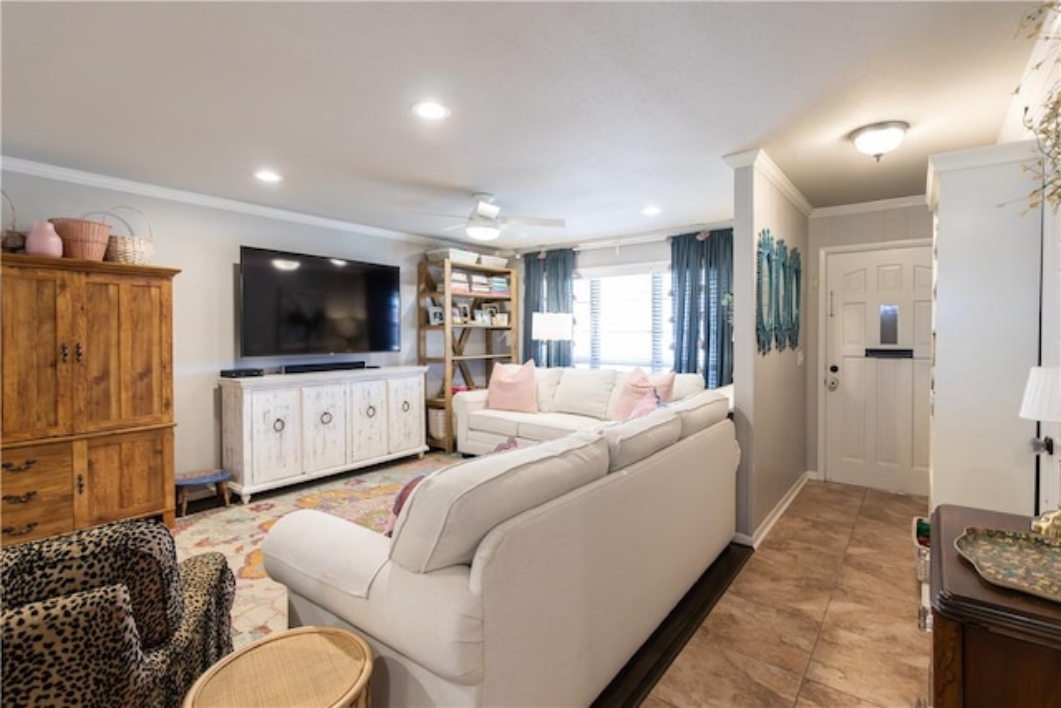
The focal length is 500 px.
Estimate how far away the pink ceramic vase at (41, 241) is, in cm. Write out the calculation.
Endpoints: (25, 243), (62, 243)
Physical size ≈ 22.2 cm
Apparent size = 62 − 25 = 37 px
Depth = focal length × physical size / apparent size = 500 × 22.2 / 37 = 300.0 cm
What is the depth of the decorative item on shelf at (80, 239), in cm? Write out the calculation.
Endpoints: (49, 219), (111, 228)
Physical size ≈ 38.5 cm
Apparent size = √((111 − 49)² + (228 − 219)²) = 63 px
Depth = focal length × physical size / apparent size = 500 × 38.5 / 63 = 305.6 cm
